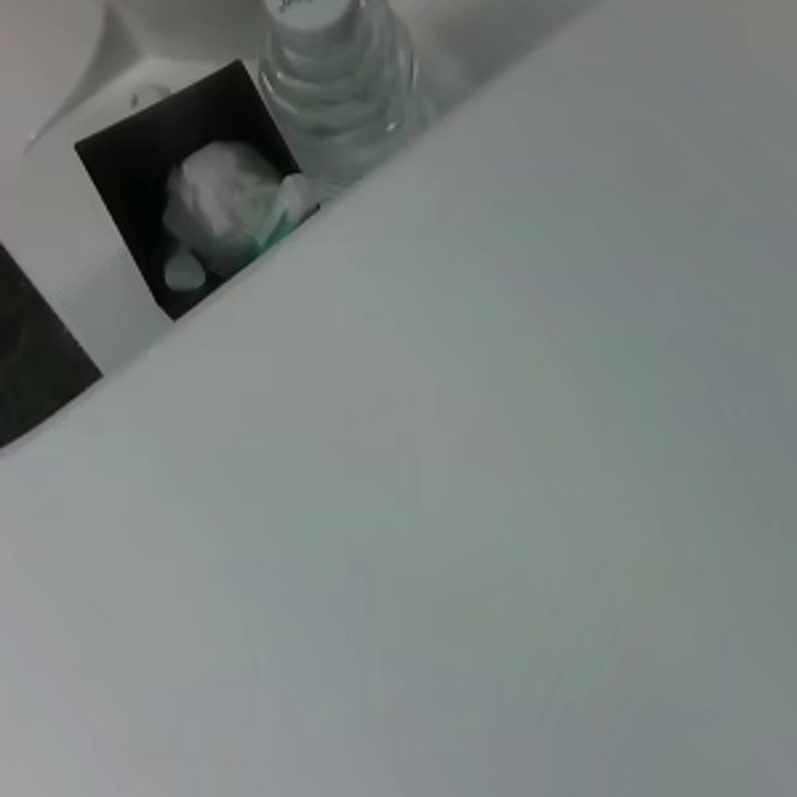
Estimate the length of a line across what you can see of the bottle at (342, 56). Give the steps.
Real size ≈ 5.9 cm
Endpoints: (264, 100), (401, 24)
Size in pixels = √((401 - 264)² + (100 - 24)²) = 157 px
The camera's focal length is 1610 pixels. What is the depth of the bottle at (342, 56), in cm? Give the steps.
Depth = focal length · real size / size in pixels = 1610 · 5.9 / 157 = 60.5 cm
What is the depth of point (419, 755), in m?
0.20
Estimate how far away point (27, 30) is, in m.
0.73
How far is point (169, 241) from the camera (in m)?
0.65
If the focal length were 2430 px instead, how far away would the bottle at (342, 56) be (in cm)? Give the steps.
Depth = focal length · real size / size in pixels = 2430 · 5.9 / 157 = 91.3 cm
